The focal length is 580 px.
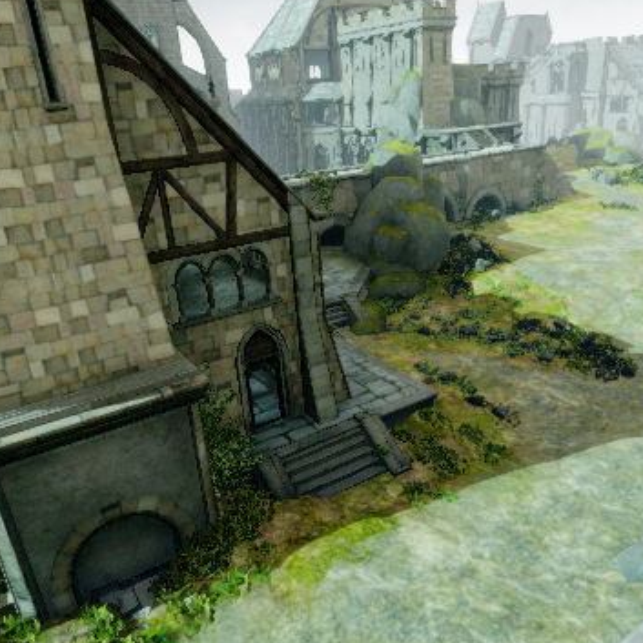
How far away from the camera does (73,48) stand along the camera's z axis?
11862mm

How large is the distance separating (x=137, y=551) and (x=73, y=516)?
2.31 m

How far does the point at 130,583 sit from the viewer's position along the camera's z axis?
1521cm

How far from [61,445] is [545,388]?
17631mm

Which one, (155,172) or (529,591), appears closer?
(529,591)

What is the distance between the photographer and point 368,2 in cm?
6750

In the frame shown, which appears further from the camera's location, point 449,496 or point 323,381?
point 323,381

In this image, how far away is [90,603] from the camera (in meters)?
14.7

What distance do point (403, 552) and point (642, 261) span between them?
85.5ft

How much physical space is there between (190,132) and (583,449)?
1569 centimetres

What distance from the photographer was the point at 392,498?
17.5 m

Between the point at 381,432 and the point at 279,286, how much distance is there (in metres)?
5.94

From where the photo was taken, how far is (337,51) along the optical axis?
66.9 meters

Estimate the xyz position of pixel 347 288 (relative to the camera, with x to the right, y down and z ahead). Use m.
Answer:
(1.49, -1.84, 32.77)

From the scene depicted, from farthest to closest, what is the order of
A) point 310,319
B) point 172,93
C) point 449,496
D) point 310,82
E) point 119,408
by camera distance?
point 310,82, point 310,319, point 449,496, point 172,93, point 119,408

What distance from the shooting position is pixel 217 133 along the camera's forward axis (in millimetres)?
15951

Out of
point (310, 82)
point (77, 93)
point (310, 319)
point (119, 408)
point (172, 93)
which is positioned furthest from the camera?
point (310, 82)

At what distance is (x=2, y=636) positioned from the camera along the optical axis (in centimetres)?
1356

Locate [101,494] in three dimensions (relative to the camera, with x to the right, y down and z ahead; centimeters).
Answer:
(-519, 410, 1395)

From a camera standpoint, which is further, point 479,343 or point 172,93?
point 479,343

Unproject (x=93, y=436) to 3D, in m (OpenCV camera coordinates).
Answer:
(-5.16, 2.62, 13.44)

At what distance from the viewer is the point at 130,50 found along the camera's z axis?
1430cm

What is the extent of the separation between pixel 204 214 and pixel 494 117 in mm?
51587
